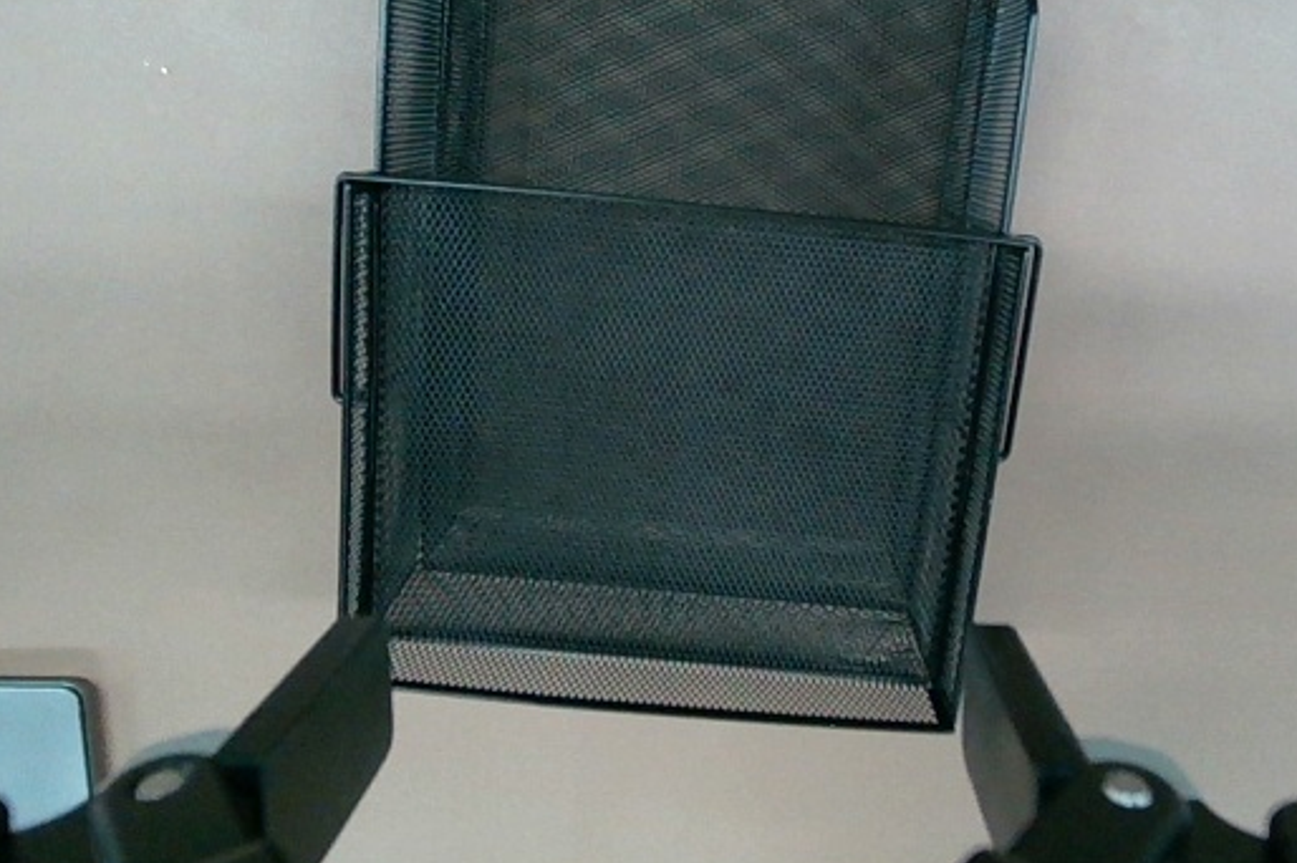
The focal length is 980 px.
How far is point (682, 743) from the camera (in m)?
0.55
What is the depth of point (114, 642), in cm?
53.7
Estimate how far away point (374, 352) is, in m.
0.39
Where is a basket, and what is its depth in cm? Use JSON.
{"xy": [674, 450], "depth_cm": 51.2}
